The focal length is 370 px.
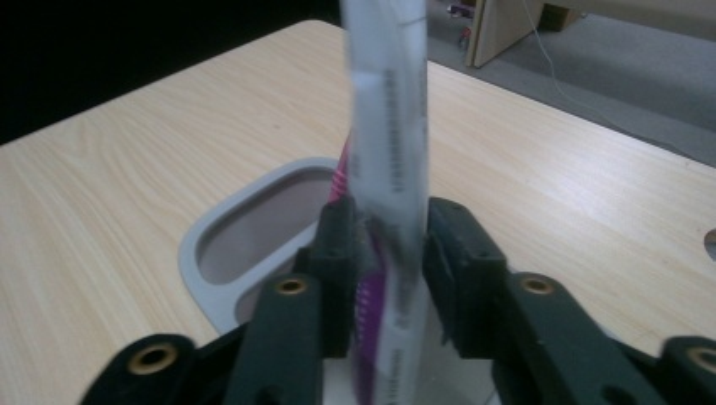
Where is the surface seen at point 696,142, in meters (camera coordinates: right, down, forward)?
(1.196, -0.210, 1.286)

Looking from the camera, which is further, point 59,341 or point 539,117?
point 539,117

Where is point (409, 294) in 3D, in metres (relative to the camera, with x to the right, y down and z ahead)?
(0.012, 0.022, 0.088)

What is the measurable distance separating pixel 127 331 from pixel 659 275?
345mm

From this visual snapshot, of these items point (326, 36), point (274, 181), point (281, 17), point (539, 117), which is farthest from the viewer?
point (281, 17)

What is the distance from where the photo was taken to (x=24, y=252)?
275 millimetres

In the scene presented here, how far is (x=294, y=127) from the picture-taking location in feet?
1.196

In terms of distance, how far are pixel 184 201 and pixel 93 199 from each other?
81 mm

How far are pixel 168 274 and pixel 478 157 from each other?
264 millimetres

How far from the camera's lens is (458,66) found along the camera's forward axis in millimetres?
1696

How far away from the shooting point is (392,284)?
0.087 meters

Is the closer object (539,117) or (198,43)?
(539,117)

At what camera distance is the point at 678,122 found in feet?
4.475

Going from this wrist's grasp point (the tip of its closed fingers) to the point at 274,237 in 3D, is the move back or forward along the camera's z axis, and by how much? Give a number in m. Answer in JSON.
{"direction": "forward", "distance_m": 0.048}

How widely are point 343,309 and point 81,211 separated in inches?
12.61

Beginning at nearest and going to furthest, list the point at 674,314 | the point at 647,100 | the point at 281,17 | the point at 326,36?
the point at 674,314 < the point at 326,36 < the point at 281,17 < the point at 647,100

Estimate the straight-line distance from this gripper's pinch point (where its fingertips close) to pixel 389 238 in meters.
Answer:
0.026

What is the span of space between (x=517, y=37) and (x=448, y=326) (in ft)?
6.661

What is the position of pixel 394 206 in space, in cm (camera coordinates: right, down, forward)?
(0.8, 0.1, 8.5)

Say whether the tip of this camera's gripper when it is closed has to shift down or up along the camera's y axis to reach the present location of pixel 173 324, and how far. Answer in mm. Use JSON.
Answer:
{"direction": "down", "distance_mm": 71}

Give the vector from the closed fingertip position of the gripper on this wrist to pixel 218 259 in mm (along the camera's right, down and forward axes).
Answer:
(-62, 15, 28)

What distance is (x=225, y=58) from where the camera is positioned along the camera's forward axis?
471 mm

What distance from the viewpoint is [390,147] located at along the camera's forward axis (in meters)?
0.082

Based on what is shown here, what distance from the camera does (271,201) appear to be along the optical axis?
15.2 centimetres

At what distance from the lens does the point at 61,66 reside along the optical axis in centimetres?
43.9

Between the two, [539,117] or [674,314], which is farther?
[539,117]

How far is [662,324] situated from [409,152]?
0.234 m
